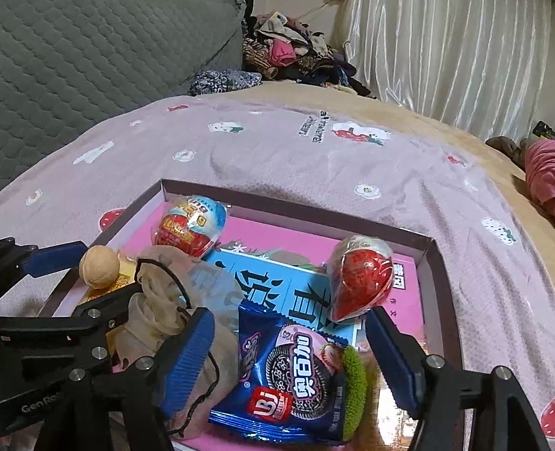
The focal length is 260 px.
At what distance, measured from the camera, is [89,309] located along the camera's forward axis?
93mm

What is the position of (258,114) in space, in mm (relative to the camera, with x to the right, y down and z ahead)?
(-47, -271, 584)

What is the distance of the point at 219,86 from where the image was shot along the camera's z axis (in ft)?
3.132

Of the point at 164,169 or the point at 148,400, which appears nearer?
the point at 148,400

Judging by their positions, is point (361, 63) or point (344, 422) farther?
point (361, 63)

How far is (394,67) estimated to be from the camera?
175.4 centimetres

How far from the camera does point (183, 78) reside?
901 millimetres

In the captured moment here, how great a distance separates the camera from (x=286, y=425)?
94 millimetres

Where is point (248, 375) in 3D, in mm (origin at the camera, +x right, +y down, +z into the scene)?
(-15, 71, 107)

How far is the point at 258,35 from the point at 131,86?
1.139 meters

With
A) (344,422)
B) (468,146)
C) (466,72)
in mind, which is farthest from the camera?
(466,72)

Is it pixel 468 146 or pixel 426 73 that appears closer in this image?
pixel 468 146

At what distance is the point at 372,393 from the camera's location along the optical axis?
115 mm

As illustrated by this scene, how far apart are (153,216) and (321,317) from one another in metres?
0.204

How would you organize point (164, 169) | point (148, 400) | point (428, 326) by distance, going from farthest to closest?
point (164, 169), point (428, 326), point (148, 400)

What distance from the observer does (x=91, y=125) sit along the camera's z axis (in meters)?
0.562

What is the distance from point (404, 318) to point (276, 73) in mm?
1600

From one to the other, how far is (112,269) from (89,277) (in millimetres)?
19

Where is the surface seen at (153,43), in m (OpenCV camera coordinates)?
(-0.466, -0.680, 0.690)

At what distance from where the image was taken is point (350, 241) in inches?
7.45

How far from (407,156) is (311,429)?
1.673 ft

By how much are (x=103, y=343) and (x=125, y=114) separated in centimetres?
68.5

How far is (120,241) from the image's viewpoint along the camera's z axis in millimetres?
221
